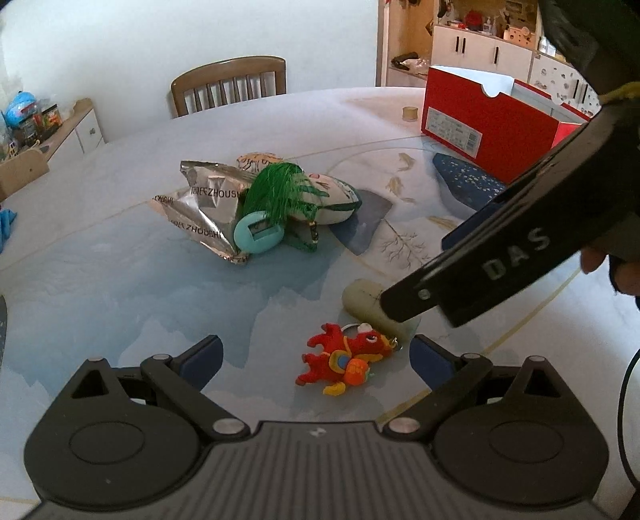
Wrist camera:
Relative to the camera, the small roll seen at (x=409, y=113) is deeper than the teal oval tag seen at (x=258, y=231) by 9.3 inches.
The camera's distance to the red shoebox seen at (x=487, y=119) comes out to 11.9 inches.
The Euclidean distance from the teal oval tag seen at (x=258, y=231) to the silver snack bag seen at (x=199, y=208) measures 2.1 inches.
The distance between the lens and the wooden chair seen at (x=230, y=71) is 37.1 inches.
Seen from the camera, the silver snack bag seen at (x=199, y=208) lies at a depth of 8.8 inches.
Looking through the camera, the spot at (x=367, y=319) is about 7.2 inches away.
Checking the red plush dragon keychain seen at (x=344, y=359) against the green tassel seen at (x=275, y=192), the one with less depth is the red plush dragon keychain.
